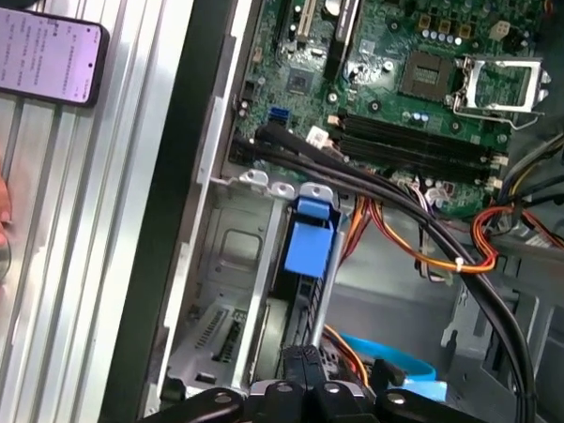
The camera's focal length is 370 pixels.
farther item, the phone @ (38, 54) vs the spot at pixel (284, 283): The phone @ (38, 54)
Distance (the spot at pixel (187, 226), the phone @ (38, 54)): 28 cm
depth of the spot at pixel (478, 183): 33 cm
